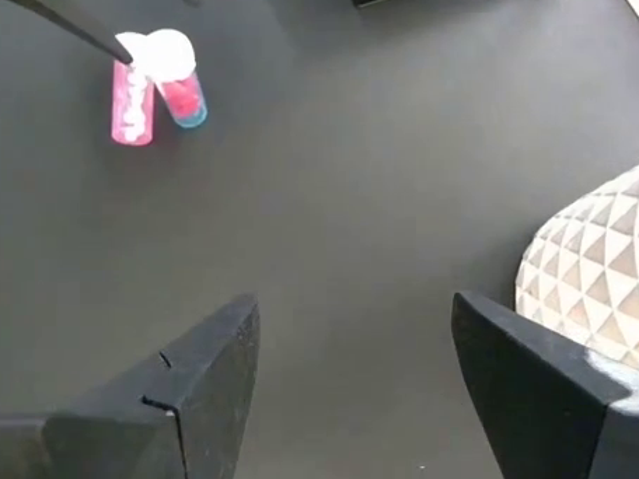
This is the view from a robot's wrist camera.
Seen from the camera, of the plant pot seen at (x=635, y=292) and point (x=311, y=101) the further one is point (x=311, y=101).
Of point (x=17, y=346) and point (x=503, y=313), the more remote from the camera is point (x=17, y=346).
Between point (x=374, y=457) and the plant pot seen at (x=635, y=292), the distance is 15.1 cm.
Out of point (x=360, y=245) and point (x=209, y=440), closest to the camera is point (x=209, y=440).
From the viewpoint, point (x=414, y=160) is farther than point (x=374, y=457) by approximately 4.5 cm.
